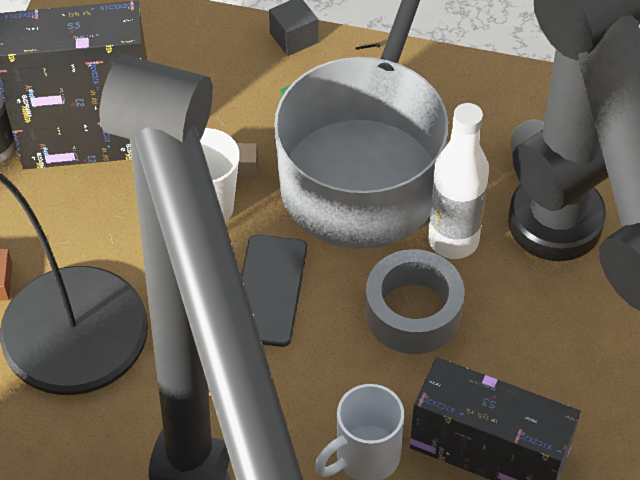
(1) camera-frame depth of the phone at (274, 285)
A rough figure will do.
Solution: 1.8 metres
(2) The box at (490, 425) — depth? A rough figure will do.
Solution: 1.6 metres
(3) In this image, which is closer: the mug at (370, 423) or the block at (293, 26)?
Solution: the mug
